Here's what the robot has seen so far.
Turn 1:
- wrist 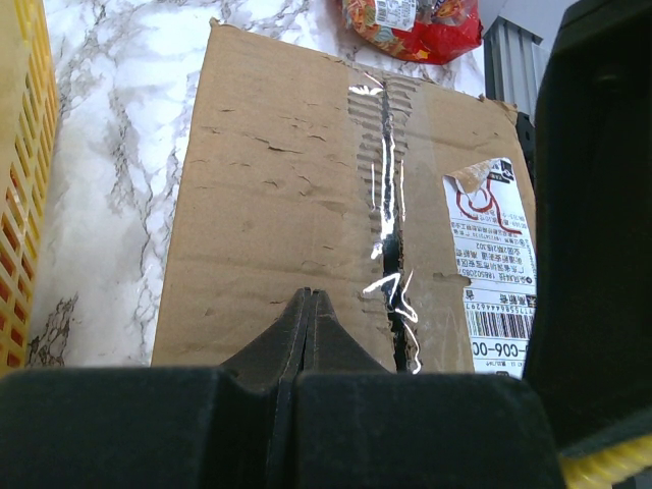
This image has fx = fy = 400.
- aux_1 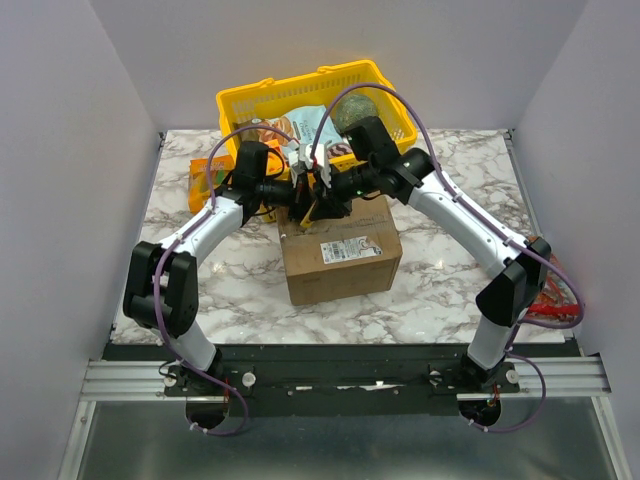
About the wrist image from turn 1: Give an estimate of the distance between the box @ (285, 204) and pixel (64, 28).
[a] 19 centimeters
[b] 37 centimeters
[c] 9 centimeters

[b]

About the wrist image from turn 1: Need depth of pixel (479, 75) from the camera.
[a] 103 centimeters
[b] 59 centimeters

[b]

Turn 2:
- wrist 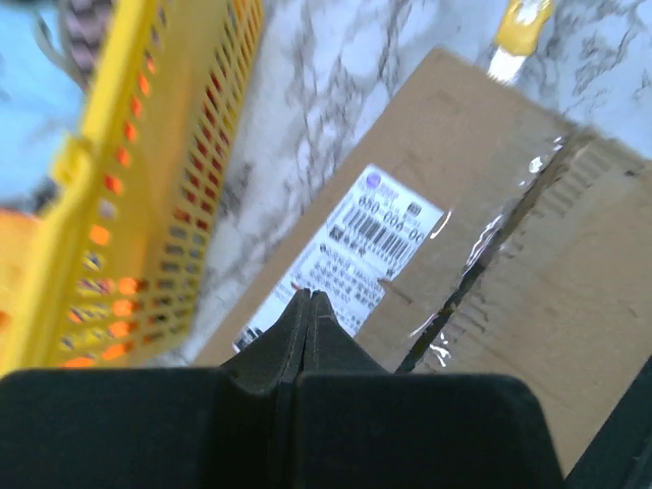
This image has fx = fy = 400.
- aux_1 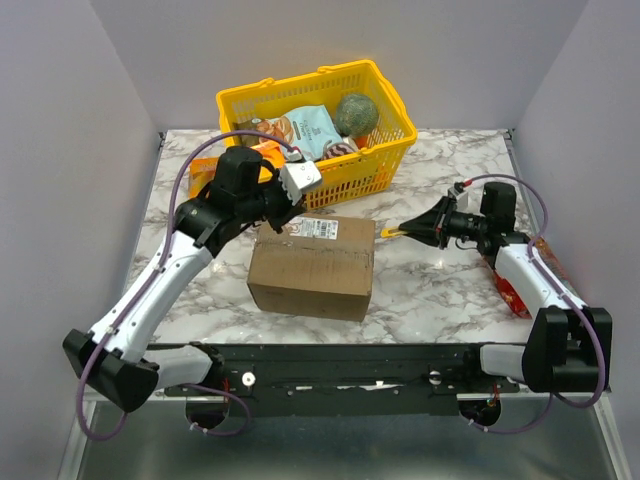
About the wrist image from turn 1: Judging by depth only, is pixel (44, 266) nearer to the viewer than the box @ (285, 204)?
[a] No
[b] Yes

[a]

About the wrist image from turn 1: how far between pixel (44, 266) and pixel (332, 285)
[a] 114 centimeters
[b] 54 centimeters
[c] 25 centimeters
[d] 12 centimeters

[c]

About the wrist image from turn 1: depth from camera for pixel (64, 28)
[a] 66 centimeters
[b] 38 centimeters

[b]

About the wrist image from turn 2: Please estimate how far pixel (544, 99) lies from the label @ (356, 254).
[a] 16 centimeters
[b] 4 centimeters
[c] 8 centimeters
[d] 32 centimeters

[d]

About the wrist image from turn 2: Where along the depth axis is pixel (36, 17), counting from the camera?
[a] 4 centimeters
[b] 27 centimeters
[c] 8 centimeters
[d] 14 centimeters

[b]

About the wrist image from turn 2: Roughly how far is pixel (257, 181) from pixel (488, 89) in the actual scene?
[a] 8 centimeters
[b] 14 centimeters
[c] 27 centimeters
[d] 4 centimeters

[c]

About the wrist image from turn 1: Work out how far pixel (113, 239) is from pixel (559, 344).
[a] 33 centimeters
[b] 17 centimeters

[a]

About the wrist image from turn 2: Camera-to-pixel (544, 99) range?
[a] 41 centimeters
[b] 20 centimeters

[a]

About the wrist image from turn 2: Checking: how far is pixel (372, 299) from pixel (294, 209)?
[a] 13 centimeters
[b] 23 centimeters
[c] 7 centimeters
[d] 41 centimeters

[b]

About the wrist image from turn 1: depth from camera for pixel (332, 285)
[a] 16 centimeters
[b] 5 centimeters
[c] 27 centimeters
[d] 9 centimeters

[a]

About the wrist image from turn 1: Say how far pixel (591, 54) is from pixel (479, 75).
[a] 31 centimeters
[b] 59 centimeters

[b]

